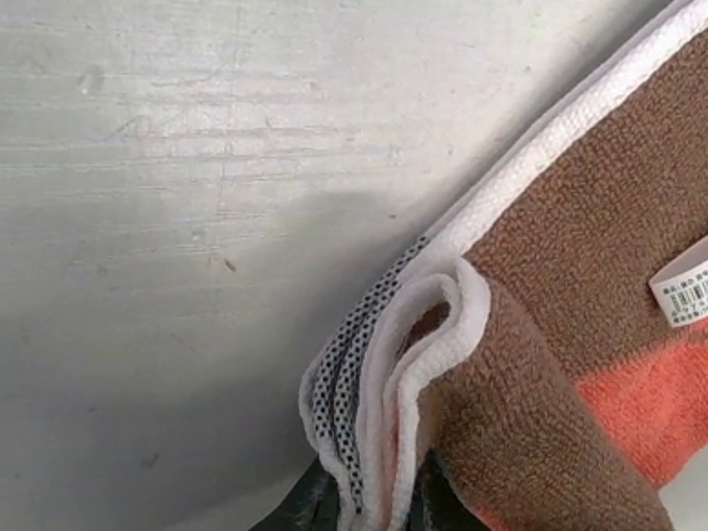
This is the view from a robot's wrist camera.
- sensor-to-spot at pixel column 66, row 62 distance: 9.8 centimetres
- the spot at pixel column 225, row 296 or the spot at pixel column 663, row 309 in front: The spot at pixel column 225, row 296
- deeper object, the spot at pixel column 156, row 90 vs the spot at pixel column 606, row 360: The spot at pixel column 606, row 360
- the spot at pixel column 551, row 384 range from camera: 13.8 centimetres
